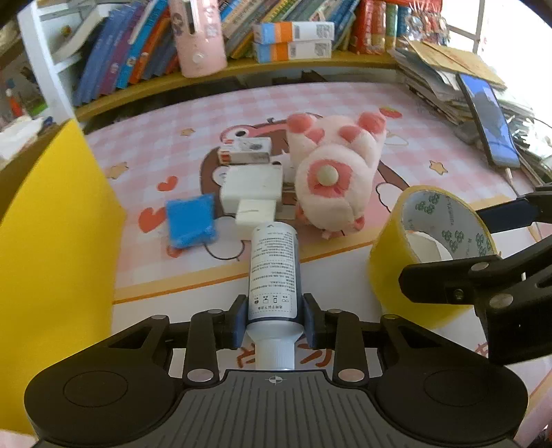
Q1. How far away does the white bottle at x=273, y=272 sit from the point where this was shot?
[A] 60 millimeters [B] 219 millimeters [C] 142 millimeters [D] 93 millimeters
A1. [C]

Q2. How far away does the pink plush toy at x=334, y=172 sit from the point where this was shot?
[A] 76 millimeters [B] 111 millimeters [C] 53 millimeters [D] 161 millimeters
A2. [D]

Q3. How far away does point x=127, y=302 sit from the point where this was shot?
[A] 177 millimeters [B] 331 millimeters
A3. [A]

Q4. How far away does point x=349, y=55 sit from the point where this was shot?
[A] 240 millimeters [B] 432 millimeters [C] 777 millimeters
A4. [B]

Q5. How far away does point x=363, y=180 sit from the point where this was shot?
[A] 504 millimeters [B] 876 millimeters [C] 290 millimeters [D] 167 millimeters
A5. [D]

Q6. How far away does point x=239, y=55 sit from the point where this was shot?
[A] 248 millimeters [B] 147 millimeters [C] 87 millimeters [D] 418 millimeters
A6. [D]

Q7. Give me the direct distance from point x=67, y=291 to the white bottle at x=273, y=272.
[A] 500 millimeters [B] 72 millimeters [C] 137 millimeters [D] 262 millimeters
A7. [C]

